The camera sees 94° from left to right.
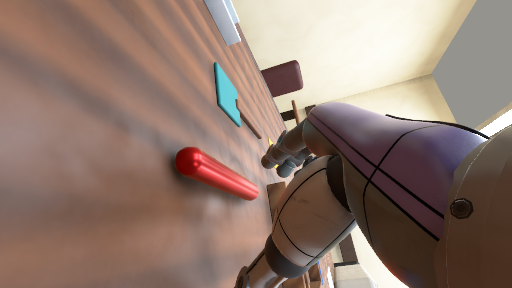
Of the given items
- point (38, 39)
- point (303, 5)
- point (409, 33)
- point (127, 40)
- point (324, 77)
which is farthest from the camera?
point (324, 77)

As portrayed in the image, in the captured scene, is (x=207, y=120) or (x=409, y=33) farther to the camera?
(x=409, y=33)

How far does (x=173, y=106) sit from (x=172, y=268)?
0.10m

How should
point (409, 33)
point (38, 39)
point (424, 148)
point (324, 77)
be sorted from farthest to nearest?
point (324, 77)
point (409, 33)
point (38, 39)
point (424, 148)

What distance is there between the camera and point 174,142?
0.15 metres

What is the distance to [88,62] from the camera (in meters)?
0.10

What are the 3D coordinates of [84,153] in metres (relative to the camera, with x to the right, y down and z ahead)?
(-0.064, 0.004, 0.089)

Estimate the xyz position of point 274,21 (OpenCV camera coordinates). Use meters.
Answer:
(0.198, -1.313, 2.557)

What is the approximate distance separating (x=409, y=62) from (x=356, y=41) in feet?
3.84

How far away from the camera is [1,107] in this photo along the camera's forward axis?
68mm

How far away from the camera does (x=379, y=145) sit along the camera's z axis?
0.07 m

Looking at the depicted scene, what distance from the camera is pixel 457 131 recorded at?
0.06 metres

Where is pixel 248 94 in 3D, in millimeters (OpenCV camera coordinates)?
(-12, -82, 397)

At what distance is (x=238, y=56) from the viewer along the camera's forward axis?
39.3 cm

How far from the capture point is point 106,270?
8.6 centimetres

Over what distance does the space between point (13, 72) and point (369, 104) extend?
14.795 ft

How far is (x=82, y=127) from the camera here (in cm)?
9.1

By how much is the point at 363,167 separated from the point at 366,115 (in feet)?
0.11

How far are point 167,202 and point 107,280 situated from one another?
0.05m

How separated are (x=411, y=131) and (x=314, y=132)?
0.05 meters

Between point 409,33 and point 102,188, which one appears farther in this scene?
point 409,33

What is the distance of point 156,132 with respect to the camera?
5.28 inches

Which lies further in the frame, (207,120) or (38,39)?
(207,120)
